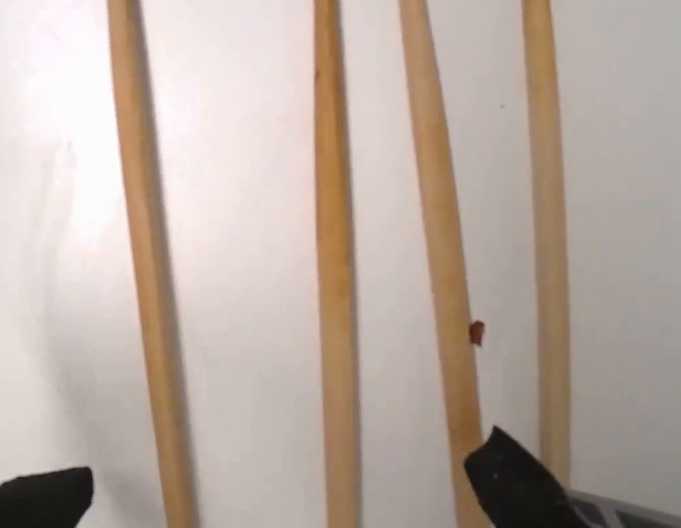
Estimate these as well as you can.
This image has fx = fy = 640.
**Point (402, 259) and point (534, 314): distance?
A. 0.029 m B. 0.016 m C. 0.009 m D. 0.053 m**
A

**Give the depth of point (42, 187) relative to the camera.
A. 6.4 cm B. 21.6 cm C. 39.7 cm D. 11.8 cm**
D

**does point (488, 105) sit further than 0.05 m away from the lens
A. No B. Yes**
B

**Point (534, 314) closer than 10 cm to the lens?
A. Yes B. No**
B

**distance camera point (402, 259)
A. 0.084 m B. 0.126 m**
B

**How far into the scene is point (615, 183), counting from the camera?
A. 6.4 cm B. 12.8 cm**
B

